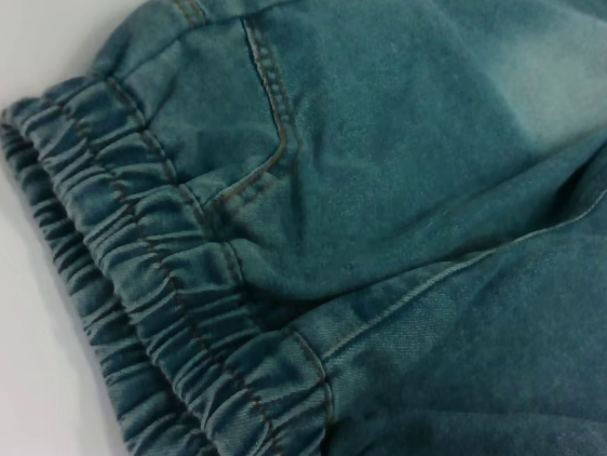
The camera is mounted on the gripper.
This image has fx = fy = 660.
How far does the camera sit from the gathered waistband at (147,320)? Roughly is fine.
21cm from the camera.

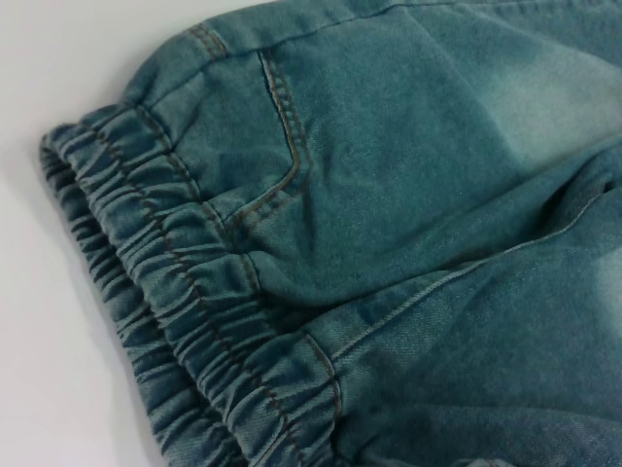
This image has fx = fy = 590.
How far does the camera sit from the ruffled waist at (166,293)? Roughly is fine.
21cm from the camera.

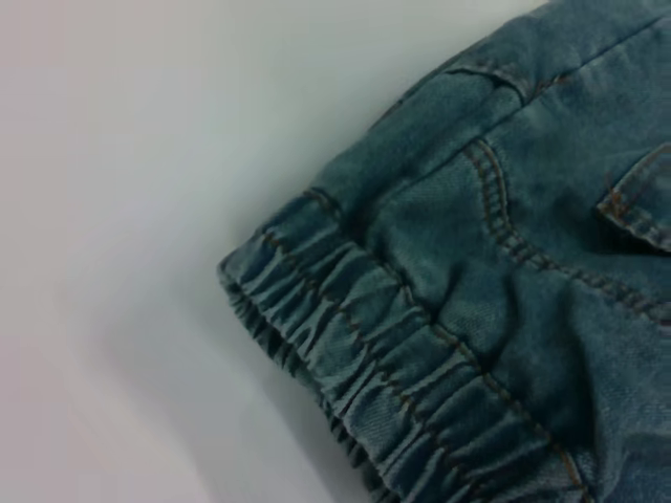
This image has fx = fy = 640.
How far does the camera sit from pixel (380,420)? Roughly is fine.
18cm from the camera.

